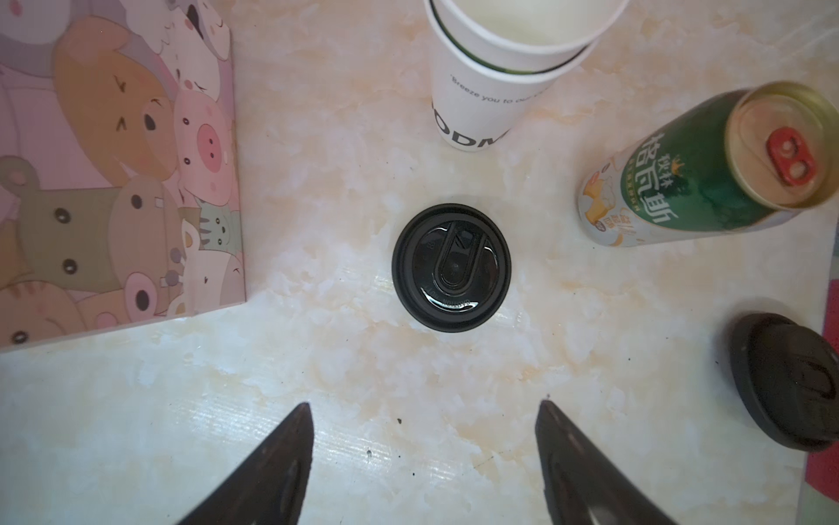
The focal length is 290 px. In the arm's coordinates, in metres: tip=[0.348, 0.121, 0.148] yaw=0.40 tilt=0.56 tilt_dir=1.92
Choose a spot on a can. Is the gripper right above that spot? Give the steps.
Can: at (741, 162)
Spot straight below the gripper: (414, 336)
Error right in the picture ≈ 0.140 m
Error up in the picture ≈ 0.089 m
Picture right, in the arm's axes = (cos(yaw), sin(yaw)) = (cos(0.40), sin(0.40)) = (0.921, 0.389)
Picture up, in the arm's axes = (-sin(yaw), cos(yaw)) = (-0.389, 0.921)
Move = error right × picture right + error up × picture up = 0.140 × (0.921, 0.389) + 0.089 × (-0.389, 0.921) = (0.094, 0.136) m
Target = tip + move = (0.348, 0.121) + (0.094, 0.136) = (0.442, 0.257) m
Distance to move = √(0.094² + 0.136²) = 0.165 m
Lined up (within 0.02 m)? 0.165 ≥ 0.02, so no
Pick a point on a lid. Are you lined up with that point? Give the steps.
Lid: at (450, 268)
Spot straight below the gripper: (414, 336)
Error right in the picture ≈ 0.025 m
Error up in the picture ≈ 0.048 m
Picture right, in the arm's axes = (cos(yaw), sin(yaw)) = (cos(0.40), sin(0.40)) = (0.921, 0.389)
Picture up, in the arm's axes = (-sin(yaw), cos(yaw)) = (-0.389, 0.921)
Move = error right × picture right + error up × picture up = 0.025 × (0.921, 0.389) + 0.048 × (-0.389, 0.921) = (0.004, 0.054) m
Target = tip + move = (0.348, 0.121) + (0.004, 0.054) = (0.352, 0.175) m
Distance to move = √(0.004² + 0.054²) = 0.054 m
Lined up (within 0.02 m)? 0.054 ≥ 0.02, so no
